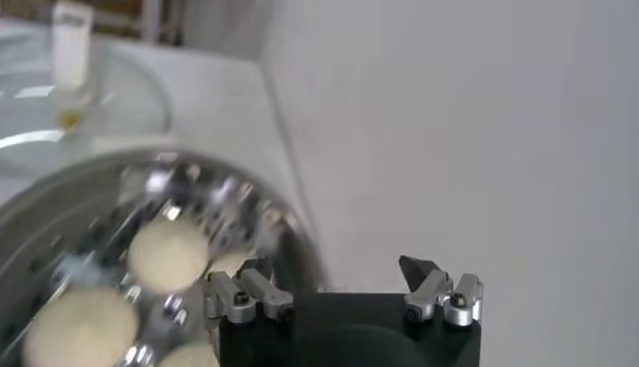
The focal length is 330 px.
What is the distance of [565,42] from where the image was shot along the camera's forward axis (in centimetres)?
30.0

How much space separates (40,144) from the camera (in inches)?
18.04

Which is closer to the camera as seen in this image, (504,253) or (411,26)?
(504,253)

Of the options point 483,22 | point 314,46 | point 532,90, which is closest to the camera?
point 532,90

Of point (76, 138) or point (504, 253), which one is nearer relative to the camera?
point (504, 253)

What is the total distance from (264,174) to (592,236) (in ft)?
1.502

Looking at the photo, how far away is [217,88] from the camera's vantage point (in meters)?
0.612

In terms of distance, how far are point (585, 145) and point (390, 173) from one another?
0.258 metres

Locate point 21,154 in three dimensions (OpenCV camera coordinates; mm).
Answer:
(-408, -45, 445)

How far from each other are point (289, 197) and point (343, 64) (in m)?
0.270

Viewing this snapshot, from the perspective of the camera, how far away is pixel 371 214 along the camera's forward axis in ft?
1.790

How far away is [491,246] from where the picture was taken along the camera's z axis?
362 mm

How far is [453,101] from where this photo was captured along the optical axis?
0.413 metres

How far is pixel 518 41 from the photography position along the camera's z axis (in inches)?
13.37

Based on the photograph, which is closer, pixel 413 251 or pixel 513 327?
pixel 513 327

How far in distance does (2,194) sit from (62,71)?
19.7cm

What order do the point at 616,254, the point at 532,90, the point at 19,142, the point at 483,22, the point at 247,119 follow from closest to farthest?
1. the point at 616,254
2. the point at 532,90
3. the point at 483,22
4. the point at 19,142
5. the point at 247,119

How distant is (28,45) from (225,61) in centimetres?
29.6

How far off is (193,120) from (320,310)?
50.2 centimetres

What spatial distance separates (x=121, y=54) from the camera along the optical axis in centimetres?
54.1

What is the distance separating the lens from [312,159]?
0.640m

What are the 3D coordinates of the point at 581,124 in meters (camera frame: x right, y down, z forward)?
(0.226, -0.055, 0.287)

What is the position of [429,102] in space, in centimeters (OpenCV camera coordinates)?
(14.4, -11.5, 44.8)
